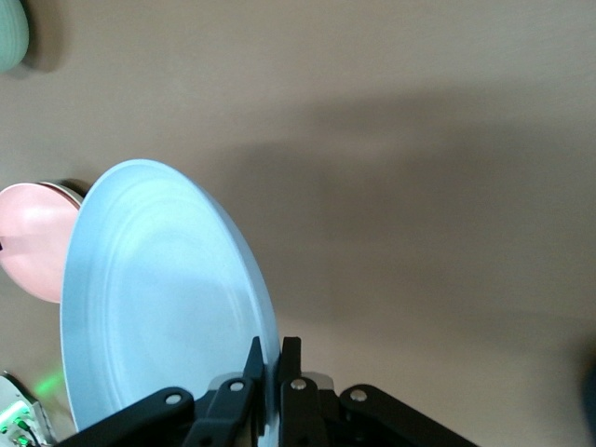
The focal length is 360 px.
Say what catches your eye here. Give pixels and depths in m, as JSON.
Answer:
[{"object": "blue plate", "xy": [163, 308], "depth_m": 0.219}]

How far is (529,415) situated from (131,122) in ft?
1.813

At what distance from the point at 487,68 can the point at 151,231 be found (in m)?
0.268

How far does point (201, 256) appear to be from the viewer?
0.196 meters

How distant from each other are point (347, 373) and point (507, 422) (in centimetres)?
17.2

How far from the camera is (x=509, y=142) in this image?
0.283 m

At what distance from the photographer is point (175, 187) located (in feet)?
0.614

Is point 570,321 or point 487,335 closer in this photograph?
point 570,321

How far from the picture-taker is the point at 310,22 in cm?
31.7

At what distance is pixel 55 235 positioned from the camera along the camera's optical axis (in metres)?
0.543

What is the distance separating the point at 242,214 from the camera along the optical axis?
1.402 ft

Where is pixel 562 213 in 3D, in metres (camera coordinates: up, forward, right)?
(0.009, 0.284, 0.209)

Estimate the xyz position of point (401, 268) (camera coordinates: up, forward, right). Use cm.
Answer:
(-4.4, 36.0, 10.1)

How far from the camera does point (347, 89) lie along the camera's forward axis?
0.324 meters

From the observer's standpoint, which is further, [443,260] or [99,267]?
[443,260]

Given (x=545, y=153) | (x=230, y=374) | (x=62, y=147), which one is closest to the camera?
(x=230, y=374)

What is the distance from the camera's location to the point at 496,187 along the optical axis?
0.299 meters

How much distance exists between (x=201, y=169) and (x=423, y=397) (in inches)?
14.39
